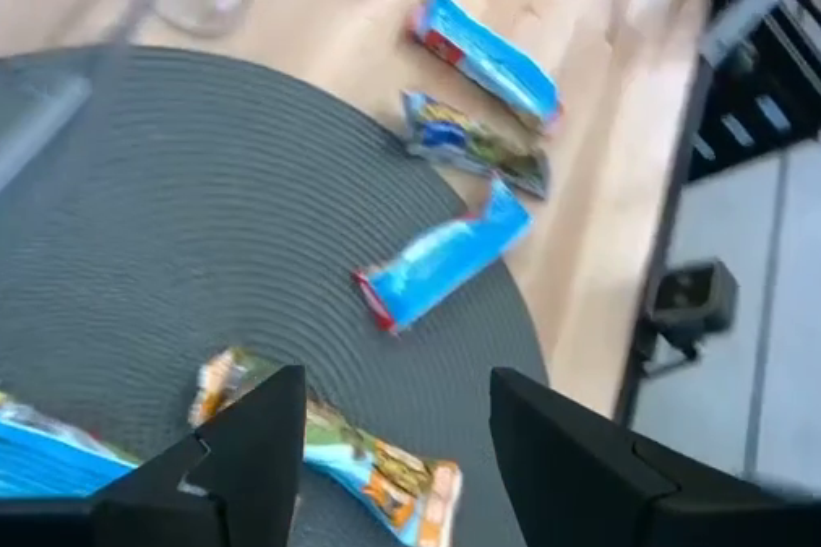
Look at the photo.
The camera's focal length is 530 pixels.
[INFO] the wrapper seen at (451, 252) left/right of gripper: Right.
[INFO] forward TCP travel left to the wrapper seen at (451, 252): 170 millimeters.
